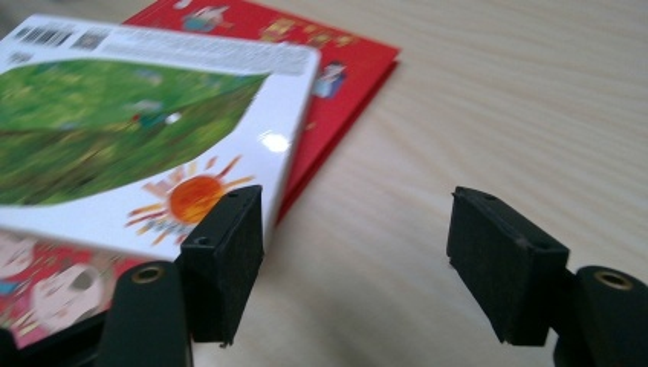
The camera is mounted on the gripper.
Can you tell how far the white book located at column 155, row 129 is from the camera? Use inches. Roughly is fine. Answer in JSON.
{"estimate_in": 6}
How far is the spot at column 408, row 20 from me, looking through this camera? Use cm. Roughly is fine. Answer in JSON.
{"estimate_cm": 23}
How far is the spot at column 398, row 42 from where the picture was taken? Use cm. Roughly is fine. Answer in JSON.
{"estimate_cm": 22}
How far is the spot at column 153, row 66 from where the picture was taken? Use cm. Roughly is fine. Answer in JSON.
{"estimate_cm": 17}
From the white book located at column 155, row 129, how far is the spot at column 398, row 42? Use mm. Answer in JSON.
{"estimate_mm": 159}
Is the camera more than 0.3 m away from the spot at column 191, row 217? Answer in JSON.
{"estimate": false}
